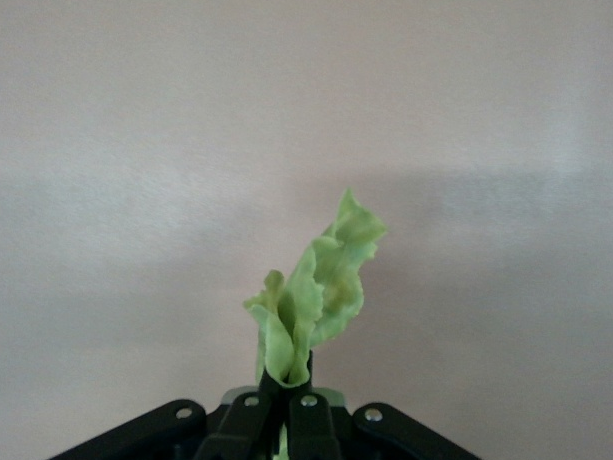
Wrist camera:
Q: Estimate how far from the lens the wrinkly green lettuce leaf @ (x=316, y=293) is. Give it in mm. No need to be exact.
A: 131 millimeters
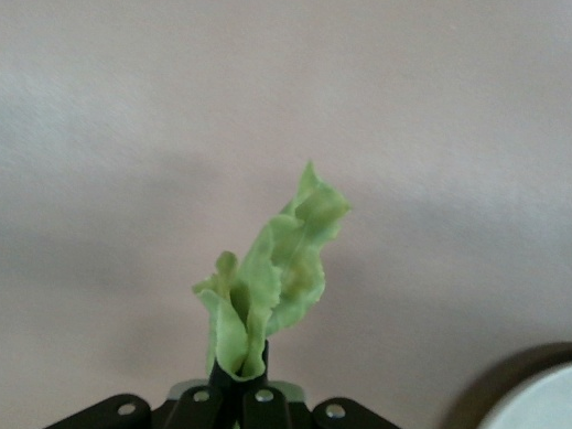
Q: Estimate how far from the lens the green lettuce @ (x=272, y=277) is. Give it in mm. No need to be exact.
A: 125 millimeters
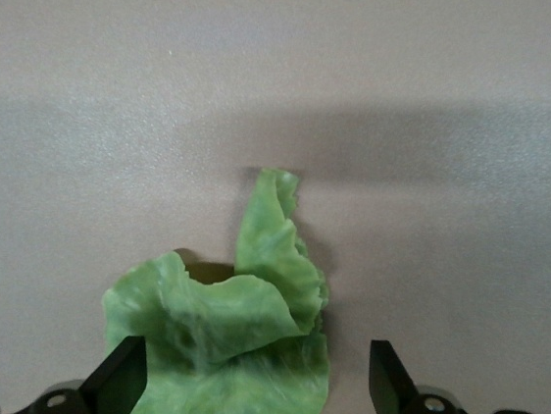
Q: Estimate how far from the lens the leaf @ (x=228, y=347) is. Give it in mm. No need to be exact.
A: 154 millimeters
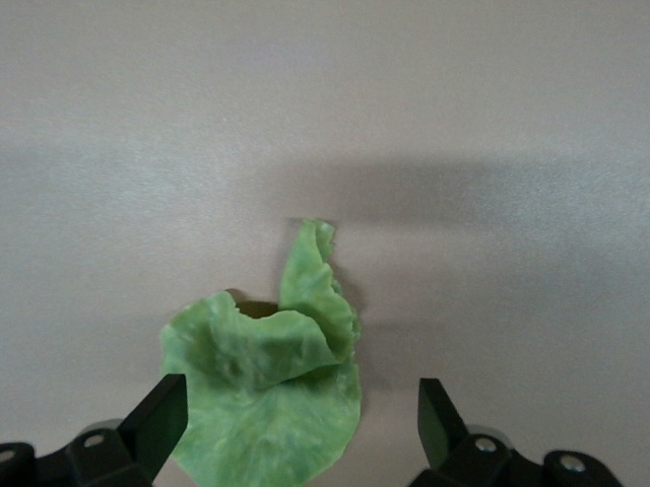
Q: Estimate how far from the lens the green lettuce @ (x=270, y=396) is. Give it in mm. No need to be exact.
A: 197 millimeters
